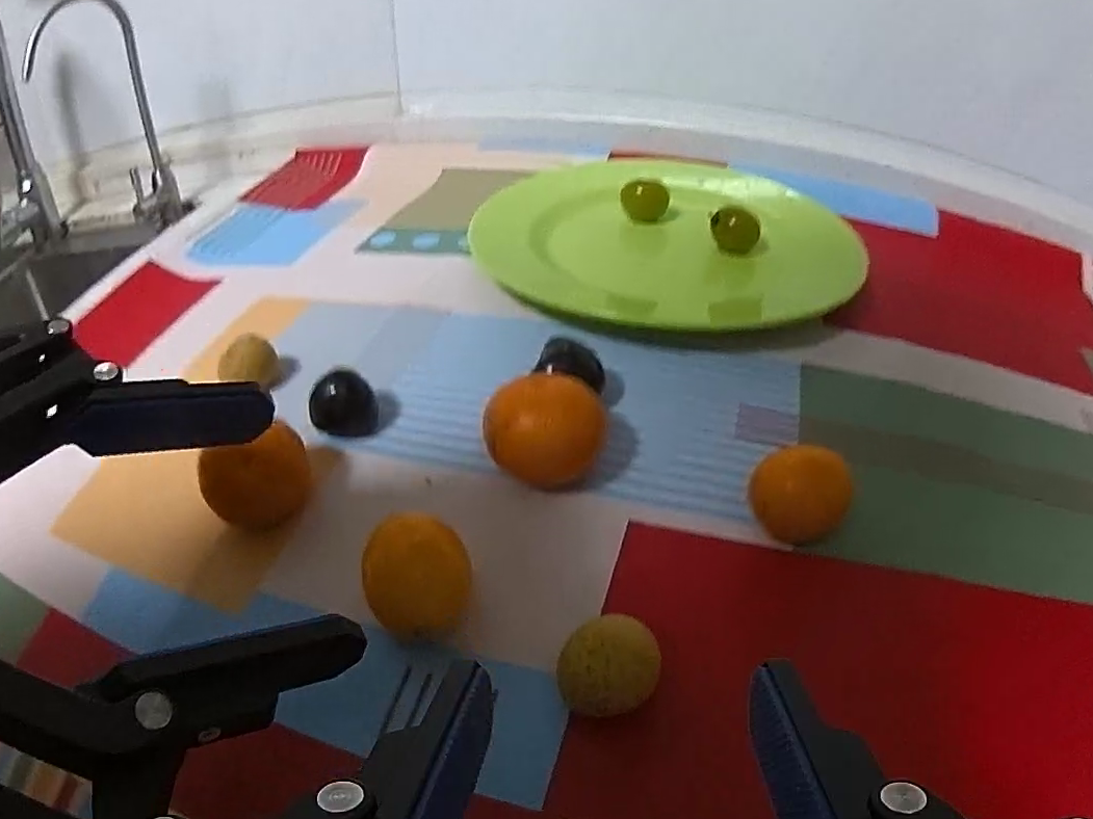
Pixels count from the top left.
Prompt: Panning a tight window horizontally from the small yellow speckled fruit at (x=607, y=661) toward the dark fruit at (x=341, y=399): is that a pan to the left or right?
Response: Left

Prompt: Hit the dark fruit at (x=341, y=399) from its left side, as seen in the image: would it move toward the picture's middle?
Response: Yes

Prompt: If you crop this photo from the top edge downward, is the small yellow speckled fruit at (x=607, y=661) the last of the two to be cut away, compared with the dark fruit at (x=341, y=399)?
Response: Yes

